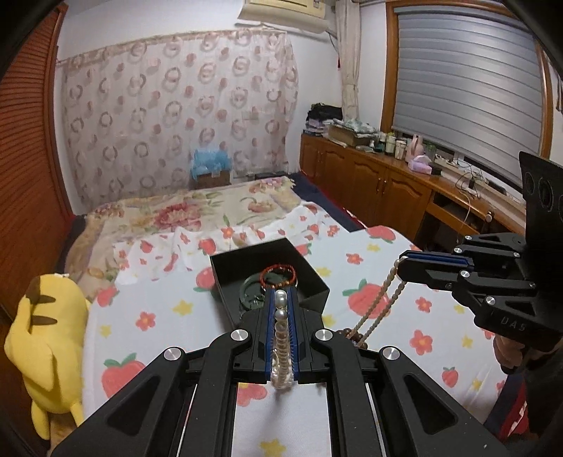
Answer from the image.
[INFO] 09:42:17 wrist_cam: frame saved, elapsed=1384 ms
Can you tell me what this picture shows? A black gripper reaches over a bed with a strawberry-print cover, where a dark open box holds some ring-shaped items, in a room with a patterned curtain and wooden cabinets.
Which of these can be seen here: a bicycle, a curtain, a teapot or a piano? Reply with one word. Curtain
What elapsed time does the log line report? 1384 ms
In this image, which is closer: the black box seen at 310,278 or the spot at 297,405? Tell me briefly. The spot at 297,405 is the nearer one.
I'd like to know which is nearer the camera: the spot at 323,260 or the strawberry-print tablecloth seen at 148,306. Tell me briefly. I'd say the strawberry-print tablecloth seen at 148,306.
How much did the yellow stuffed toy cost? Can't tell from the photo.
